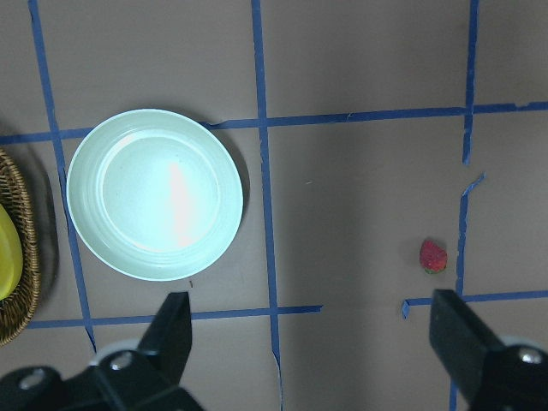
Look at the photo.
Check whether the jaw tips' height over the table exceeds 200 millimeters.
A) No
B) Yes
B
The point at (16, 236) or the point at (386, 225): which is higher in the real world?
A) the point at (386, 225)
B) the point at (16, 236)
B
